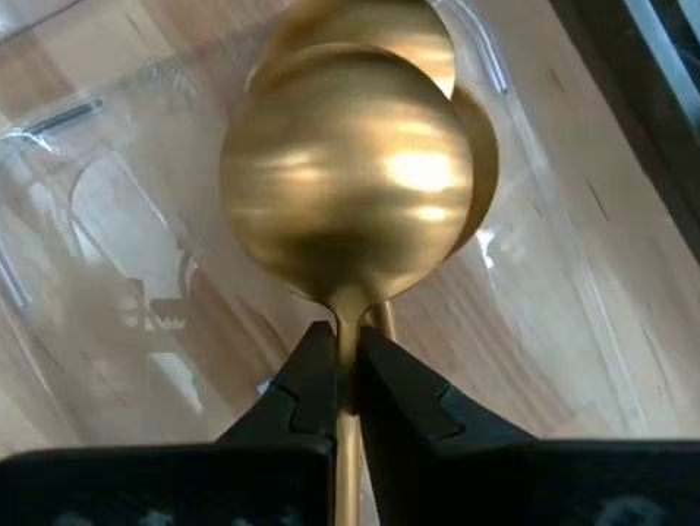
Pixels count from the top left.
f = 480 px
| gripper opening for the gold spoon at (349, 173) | 51 mm |
